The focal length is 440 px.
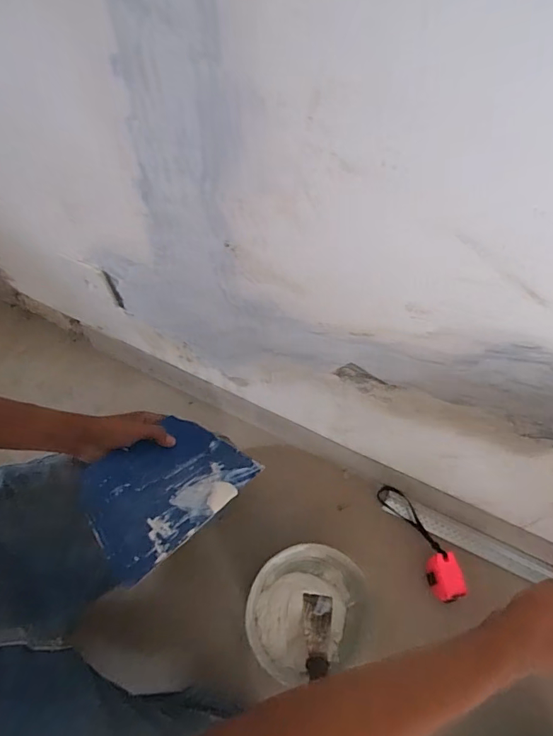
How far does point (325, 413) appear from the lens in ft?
2.29

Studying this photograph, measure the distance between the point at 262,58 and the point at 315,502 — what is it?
0.69 metres

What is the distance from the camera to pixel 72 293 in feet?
2.50

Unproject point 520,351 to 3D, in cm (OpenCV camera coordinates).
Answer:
(22.4, -1.6, 40.1)

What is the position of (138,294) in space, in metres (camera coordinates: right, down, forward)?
(-0.206, -0.109, 0.660)

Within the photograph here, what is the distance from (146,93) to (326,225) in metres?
0.19

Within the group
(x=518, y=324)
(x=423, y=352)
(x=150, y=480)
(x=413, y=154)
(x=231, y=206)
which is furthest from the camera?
(x=150, y=480)

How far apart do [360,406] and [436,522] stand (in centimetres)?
32.8

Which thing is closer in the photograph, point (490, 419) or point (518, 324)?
point (518, 324)

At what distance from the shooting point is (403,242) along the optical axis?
36.1 centimetres

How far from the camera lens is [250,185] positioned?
1.292ft

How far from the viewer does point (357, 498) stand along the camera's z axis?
80.9cm

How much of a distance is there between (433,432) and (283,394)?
0.24 meters

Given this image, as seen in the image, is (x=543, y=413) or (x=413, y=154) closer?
(x=413, y=154)

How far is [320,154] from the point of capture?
332mm

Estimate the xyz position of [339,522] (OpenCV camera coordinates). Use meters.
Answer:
(0.113, 0.275, 0.792)

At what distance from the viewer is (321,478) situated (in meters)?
0.82

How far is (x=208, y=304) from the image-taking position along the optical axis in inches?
23.37

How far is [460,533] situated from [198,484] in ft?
1.61

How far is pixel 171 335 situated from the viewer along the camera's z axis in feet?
2.40

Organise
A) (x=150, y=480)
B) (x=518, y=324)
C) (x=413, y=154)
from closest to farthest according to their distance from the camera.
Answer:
(x=413, y=154), (x=518, y=324), (x=150, y=480)

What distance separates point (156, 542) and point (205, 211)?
1.217ft

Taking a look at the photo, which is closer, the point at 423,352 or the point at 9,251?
the point at 423,352
